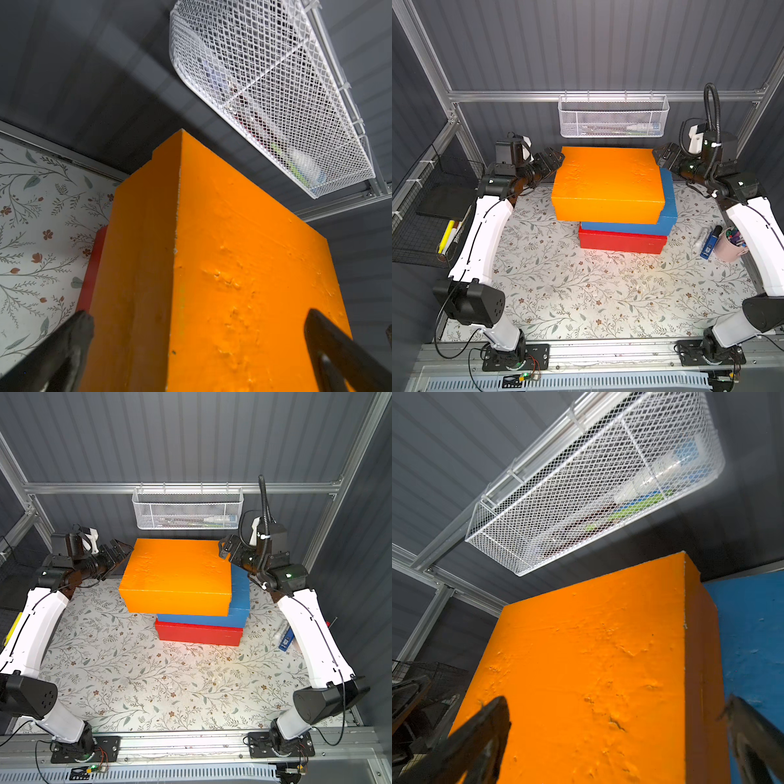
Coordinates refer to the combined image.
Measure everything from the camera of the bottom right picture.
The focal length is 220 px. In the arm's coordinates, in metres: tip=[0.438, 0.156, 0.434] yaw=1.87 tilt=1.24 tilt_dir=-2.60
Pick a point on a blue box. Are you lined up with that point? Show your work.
Blue box: pixel (764, 636)
Going straight down, the gripper lands at: (686, 733)
Offset right in the picture ≈ 0.063 m
Offset up in the picture ≈ 0.092 m
Picture right, in the arm's axes = (cos(yaw), sin(yaw)) = (cos(1.87), sin(1.87)) = (-0.295, 0.956)
Picture up, in the arm's axes = (-sin(yaw), cos(yaw)) = (-0.956, -0.295)
Move = offset right × picture right + offset up × picture up = 0.063 × (-0.295, 0.956) + 0.092 × (-0.956, -0.295) = (-0.107, 0.033) m
New position = tip + move = (0.438, 0.156) + (-0.107, 0.033) = (0.331, 0.189) m
Distance to move = √((-0.107)² + 0.033²) = 0.112 m
Lined up (within 0.02 m)? 0.112 ≥ 0.02, so no
